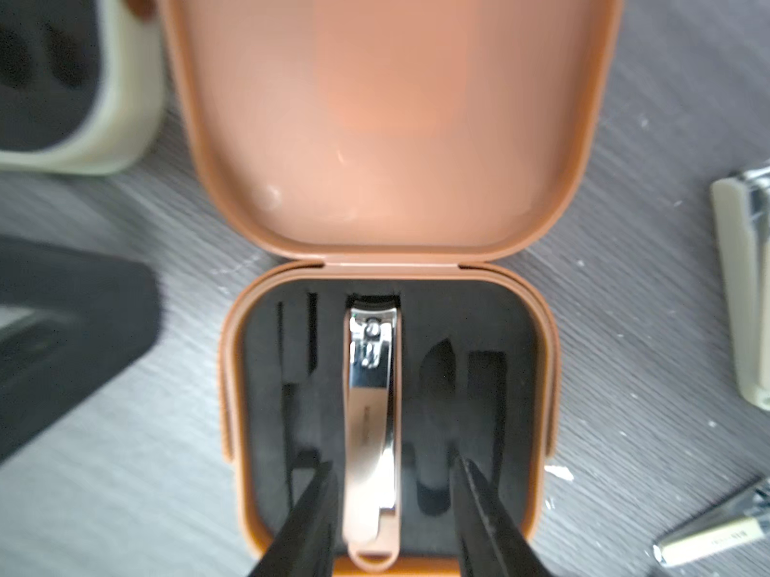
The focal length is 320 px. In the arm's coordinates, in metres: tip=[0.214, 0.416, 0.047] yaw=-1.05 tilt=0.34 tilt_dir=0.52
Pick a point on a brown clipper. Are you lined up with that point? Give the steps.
Brown clipper: pixel (371, 400)
Where the gripper would land: (411, 445)
Gap right in the picture ≈ -0.012 m
Gap up in the picture ≈ 0.019 m
Picture right, in the arm's axes = (cos(yaw), sin(yaw)) = (cos(-1.05), sin(-1.05)) = (0.498, -0.867)
Picture up, in the arm's axes = (-sin(yaw), cos(yaw)) = (0.867, 0.498)
Move = gap right * picture right + gap up * picture up = -0.012 * (0.498, -0.867) + 0.019 * (0.867, 0.498) = (0.010, 0.020) m
New position = tip + move = (0.214, 0.416) + (0.010, 0.020) = (0.224, 0.436) m
Distance to move = sqrt(0.010^2 + 0.020^2) = 0.022 m
Lined up (within 0.02 m)? 0.022 >= 0.02, so no
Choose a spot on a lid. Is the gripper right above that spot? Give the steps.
Lid: pixel (383, 150)
Where the gripper would land: (411, 445)
Gap right in the picture ≈ -0.008 m
Gap up in the picture ≈ 0.086 m
Picture right, in the arm's axes = (cos(yaw), sin(yaw)) = (cos(-1.05), sin(-1.05)) = (0.498, -0.867)
Picture up, in the arm's axes = (-sin(yaw), cos(yaw)) = (0.867, 0.498)
Move = gap right * picture right + gap up * picture up = -0.008 * (0.498, -0.867) + 0.086 * (0.867, 0.498) = (0.071, 0.050) m
New position = tip + move = (0.214, 0.416) + (0.071, 0.050) = (0.285, 0.466) m
Distance to move = sqrt(0.071^2 + 0.050^2) = 0.087 m
Lined up (within 0.02 m)? 0.087 >= 0.02, so no
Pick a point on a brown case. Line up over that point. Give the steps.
Brown case: pixel (233, 400)
Where the gripper would land: (411, 445)
Gap right in the picture ≈ -0.055 m
Gap up in the picture ≈ 0.018 m
Picture right, in the arm's axes = (cos(yaw), sin(yaw)) = (cos(-1.05), sin(-1.05)) = (0.498, -0.867)
Picture up, in the arm's axes = (-sin(yaw), cos(yaw)) = (0.867, 0.498)
Move = gap right * picture right + gap up * picture up = -0.055 * (0.498, -0.867) + 0.018 * (0.867, 0.498) = (-0.012, 0.057) m
New position = tip + move = (0.214, 0.416) + (-0.012, 0.057) = (0.202, 0.473) m
Distance to move = sqrt((-0.012)^2 + 0.057^2) = 0.058 m
Already lined up (within 0.02 m)? 0.058 >= 0.02, so no
